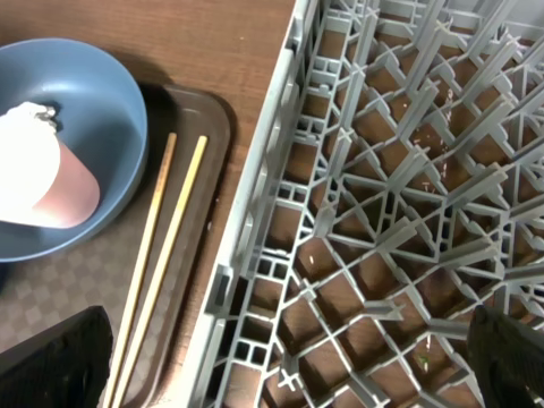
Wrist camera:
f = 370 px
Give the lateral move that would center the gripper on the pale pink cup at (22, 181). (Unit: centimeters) left by 17.8
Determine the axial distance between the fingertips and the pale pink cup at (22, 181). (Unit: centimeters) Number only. 15.8
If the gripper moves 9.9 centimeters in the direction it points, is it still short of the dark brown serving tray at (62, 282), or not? Yep
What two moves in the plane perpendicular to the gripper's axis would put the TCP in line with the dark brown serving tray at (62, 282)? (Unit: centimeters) left by 19.1, down by 12.3
